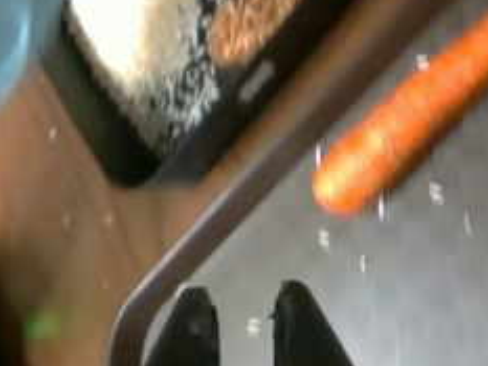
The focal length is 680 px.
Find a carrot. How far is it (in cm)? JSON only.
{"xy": [380, 149], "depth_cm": 28.8}
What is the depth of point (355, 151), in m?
0.294
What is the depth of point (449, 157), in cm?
29.5
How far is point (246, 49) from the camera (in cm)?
34.9
